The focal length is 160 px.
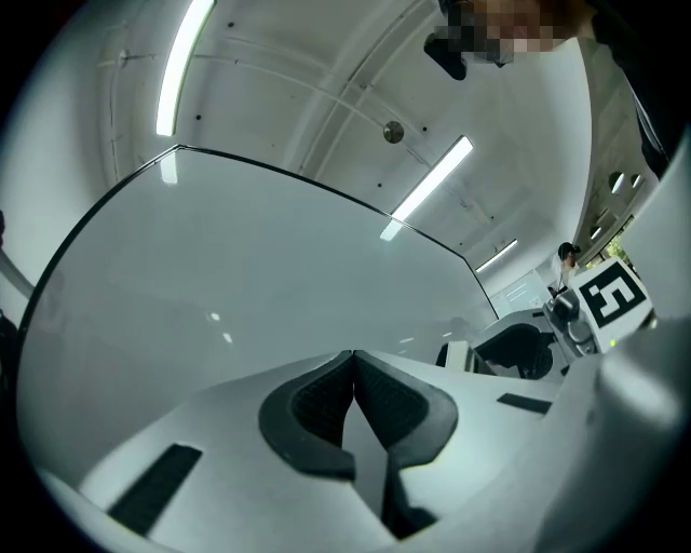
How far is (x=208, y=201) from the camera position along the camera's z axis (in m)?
0.195

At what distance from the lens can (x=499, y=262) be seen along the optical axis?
3541 mm

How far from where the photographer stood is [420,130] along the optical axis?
5.048ft

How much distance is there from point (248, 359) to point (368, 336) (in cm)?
14.6

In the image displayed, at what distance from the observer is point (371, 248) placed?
0.342 m

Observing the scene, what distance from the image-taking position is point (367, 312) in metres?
0.235

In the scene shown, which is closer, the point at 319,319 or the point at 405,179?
the point at 319,319

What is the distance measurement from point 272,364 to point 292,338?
1.30 inches

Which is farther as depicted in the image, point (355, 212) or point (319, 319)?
point (355, 212)

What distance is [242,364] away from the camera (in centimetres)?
12.0

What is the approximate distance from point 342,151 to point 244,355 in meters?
2.197

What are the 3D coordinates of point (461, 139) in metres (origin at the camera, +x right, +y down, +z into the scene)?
(1.056, -1.248, 1.062)

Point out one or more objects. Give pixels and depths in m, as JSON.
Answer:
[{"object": "board", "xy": [216, 292], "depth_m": 0.142}]

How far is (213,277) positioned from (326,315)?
139mm

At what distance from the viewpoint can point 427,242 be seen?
1.856 ft

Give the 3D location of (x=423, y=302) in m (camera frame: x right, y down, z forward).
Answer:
(0.164, 0.062, 0.329)

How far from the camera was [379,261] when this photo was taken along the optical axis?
32.9 centimetres

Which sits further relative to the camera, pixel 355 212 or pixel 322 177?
pixel 322 177
